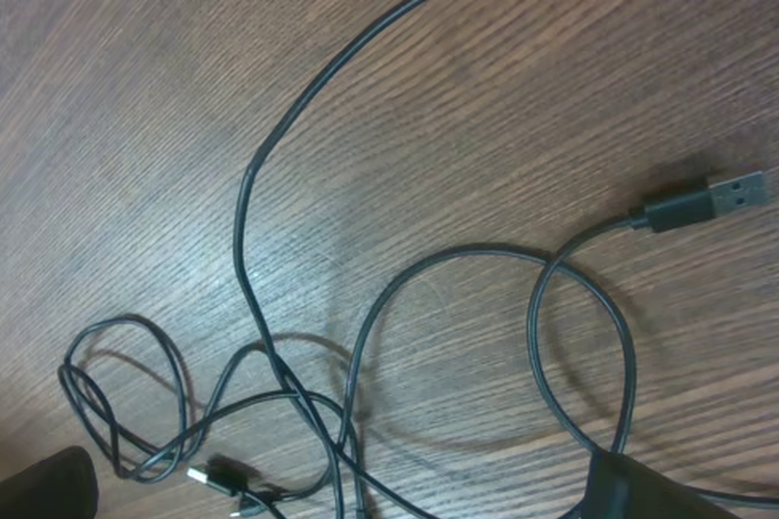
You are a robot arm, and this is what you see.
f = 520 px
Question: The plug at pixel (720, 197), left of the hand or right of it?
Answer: Right.

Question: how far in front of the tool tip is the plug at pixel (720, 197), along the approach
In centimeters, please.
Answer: 7 centimeters.

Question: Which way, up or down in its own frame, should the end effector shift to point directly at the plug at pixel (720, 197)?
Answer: Up.

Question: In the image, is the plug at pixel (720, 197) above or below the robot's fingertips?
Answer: Above.

